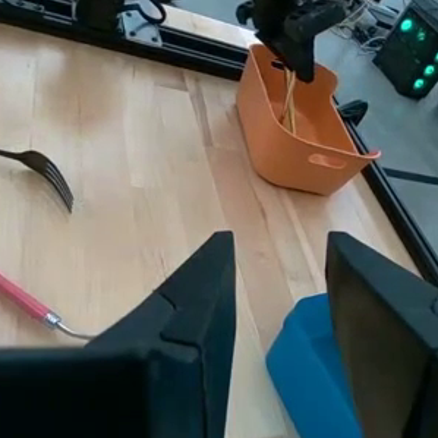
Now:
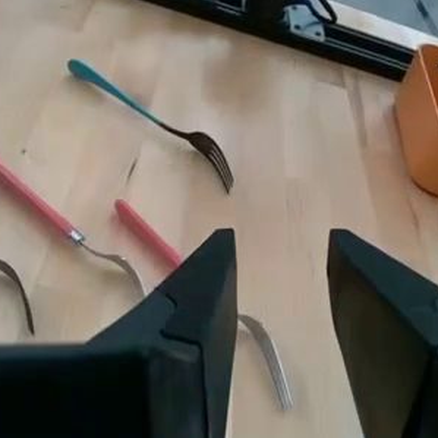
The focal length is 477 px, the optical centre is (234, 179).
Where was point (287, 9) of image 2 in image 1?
[121, 16]
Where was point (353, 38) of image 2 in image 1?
[191, 42]
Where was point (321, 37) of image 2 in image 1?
[158, 42]
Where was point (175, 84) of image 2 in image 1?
[1, 101]
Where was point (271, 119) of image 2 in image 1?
[112, 129]
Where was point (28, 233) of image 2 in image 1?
out of view
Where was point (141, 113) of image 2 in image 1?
out of view
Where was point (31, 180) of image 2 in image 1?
out of view
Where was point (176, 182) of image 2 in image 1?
[9, 207]
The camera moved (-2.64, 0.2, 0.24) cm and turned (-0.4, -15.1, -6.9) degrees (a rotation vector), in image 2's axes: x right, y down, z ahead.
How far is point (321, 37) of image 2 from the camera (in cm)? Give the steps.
Match in image 1: (158, 42)
Lens distortion: small
With the camera's turn undone = (158, 42) rotated by (0.4, 15.1, 6.9) degrees = (301, 38)
Disparity in x = 301 − 321 = -20 px
Pixels from centre = 301 − 234 = 67 px
Depth = (focal length × move right − pixels from centre × move ahead) / disparity = (477 × (-2.64) − 67 × 0.24) / (-20) = (-1259.28 − 16.08) / (-20) = -1275.36 / (-20) = 63.8 cm
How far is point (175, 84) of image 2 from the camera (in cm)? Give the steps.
Match in image 1: (1, 101)
Lens distortion: small
With the camera's turn undone = (1, 101) rotated by (0.4, 15.1, 6.9) degrees = (151, 86)
Disparity in x = 151 − 175 = -24 px
Pixels from centre = 151 − 234 = -83 px
Depth = (focal length × move right − pixels from centre × move ahead) / disparity = (477 × (-2.64) − (-83) × 0.24) / (-24) = (-1259.28 − (-19.92)) / (-24) = -1239.36 / (-24) = 51.6 cm
